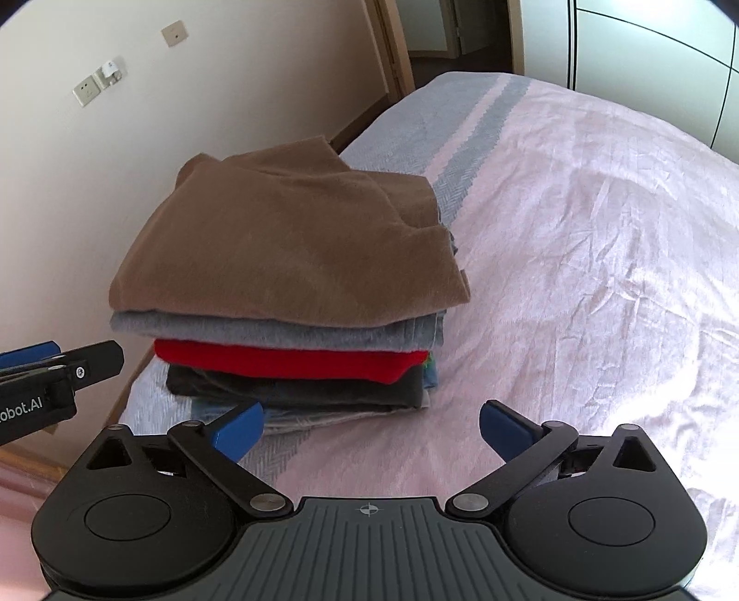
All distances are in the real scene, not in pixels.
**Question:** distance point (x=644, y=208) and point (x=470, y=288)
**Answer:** Roughly 42.4 cm

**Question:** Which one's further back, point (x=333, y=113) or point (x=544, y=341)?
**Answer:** Point (x=333, y=113)

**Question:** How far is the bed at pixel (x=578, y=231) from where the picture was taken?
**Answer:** Roughly 49.8 cm

